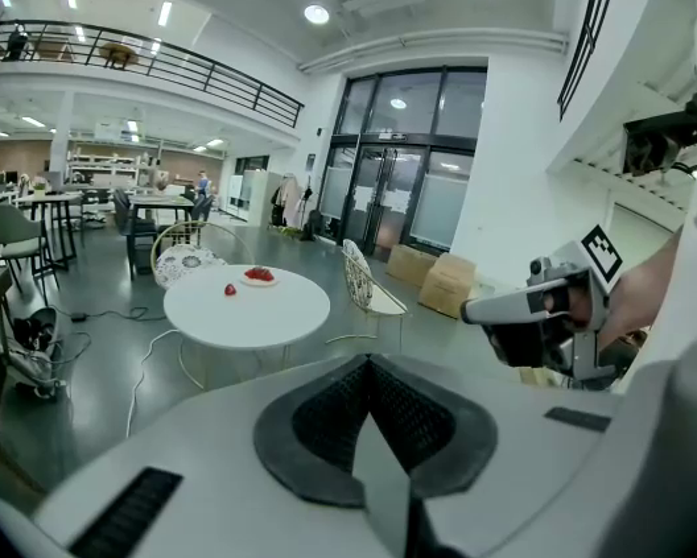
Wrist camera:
Operator: How far is the strawberry @ 229,292 from where the picture was taken (feet)? Number only.
Robot: 1.8
Operator: please estimate depth for pixel 404,275
Give it in feet. Number only.
Robot: 11.1
Operator: Depth of pixel 458,82 from the viewer (feet)? Number only.
Robot: 8.2
Operator: What's the depth of pixel 297,197 in this frame (feet)? Number only.
Robot: 14.1
Operator: Need depth of pixel 390,108 from the camera. Give it in feet. Number only.
Robot: 11.2
Operator: Depth estimate for pixel 342,236, please. Give it in feet. Number only.
Robot: 15.4
Operator: Give me the depth of pixel 240,308. Give it in feet. Number only.
Robot: 1.7
Operator: At what distance from the camera does pixel 522,166 appear (feet)? Number only.
Robot: 7.1
